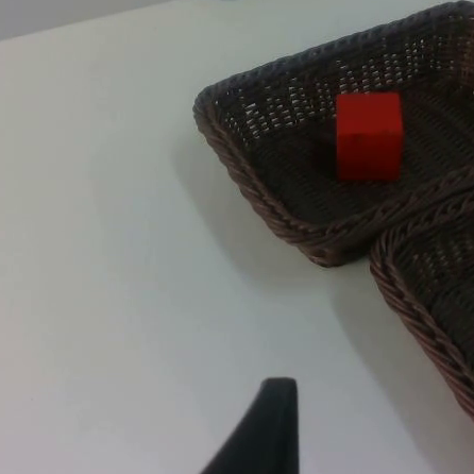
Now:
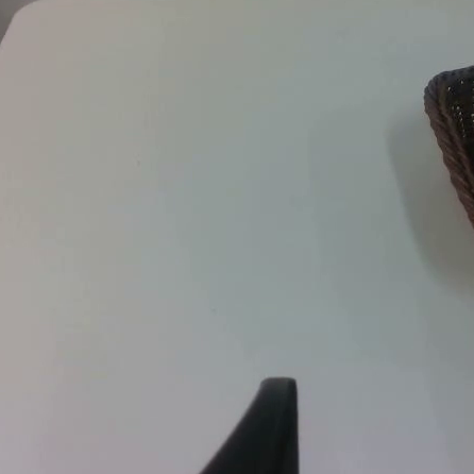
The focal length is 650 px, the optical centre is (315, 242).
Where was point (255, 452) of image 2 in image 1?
on the gripper
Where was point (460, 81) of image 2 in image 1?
[226, 92]
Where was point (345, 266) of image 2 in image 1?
[164, 306]
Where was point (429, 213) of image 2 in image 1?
[234, 227]
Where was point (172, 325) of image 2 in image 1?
out of view
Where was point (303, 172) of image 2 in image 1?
[94, 222]
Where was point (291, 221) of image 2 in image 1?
[94, 277]
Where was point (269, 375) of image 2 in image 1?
[111, 447]
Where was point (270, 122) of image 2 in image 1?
[44, 178]
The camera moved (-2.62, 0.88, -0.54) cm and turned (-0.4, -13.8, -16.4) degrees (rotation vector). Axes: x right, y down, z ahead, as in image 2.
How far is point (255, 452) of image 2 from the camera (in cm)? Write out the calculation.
Same point in image 1: it moves with the camera, so can't triangulate
Depth by eye ≈ 8.8 cm
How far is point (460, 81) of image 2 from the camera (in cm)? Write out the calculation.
Same point in image 1: (226, 92)
Lens distortion: small
Without the rotation = (226, 92) rotated by (0.4, 13.8, 16.4) degrees = (428, 90)
Parallax in x = 428 − 460 = -32 px
Pixels from centre = 428 − 315 = 113 px
Depth = (focal length × move right − pixels from centre × move ahead) ÷ parallax = (650 × (-2.62) − 113 × (-0.54)) ÷ (-32) = (-1703 − (-61.02)) ÷ (-32) = -1641.98 ÷ (-32) = 51.3 cm
